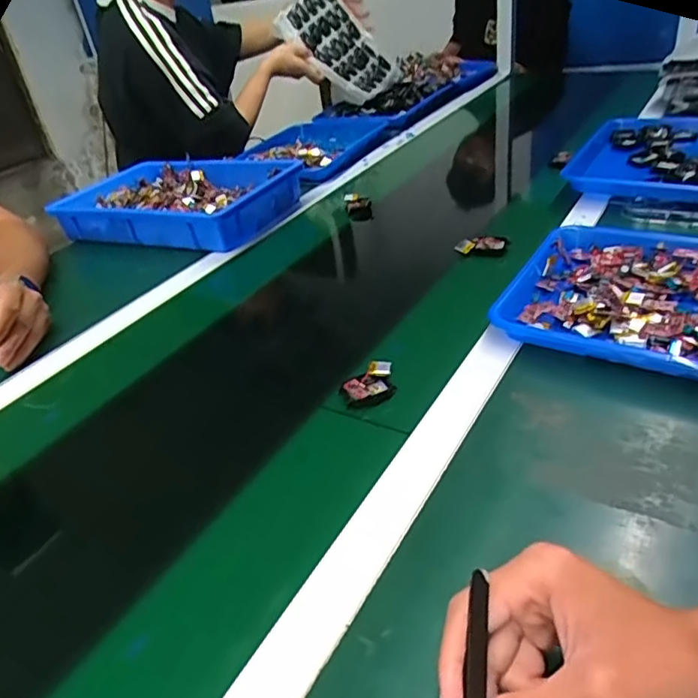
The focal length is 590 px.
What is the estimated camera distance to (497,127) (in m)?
1.807

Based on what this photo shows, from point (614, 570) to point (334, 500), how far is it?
0.206m

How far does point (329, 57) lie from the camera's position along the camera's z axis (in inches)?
53.88

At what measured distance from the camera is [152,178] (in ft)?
3.609

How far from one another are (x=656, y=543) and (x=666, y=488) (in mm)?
50

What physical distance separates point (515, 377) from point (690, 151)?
0.649 meters

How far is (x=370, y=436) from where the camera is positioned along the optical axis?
50.9 centimetres

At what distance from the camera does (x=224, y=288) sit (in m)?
0.903

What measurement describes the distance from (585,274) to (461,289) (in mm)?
213

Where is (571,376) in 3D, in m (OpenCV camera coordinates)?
(0.203, 0.025, 0.541)

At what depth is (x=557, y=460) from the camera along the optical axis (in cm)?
45.7

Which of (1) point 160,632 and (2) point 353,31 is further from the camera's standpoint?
(2) point 353,31

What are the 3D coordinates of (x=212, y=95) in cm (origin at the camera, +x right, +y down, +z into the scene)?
(-26.9, -49.7, 116.3)

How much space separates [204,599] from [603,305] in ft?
1.405

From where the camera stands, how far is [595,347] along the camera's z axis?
528mm

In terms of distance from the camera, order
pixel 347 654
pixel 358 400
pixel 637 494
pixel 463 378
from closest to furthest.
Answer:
pixel 347 654 → pixel 637 494 → pixel 358 400 → pixel 463 378

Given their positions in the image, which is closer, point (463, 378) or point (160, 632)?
point (160, 632)

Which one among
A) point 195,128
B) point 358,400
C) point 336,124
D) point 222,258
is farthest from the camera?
point 336,124

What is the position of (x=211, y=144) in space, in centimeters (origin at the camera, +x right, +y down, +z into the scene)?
(-27.8, -41.4, 119.9)

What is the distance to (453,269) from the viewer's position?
800 mm

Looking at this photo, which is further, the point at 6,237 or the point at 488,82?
the point at 488,82

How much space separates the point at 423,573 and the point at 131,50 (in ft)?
3.658

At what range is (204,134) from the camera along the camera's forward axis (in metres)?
1.189
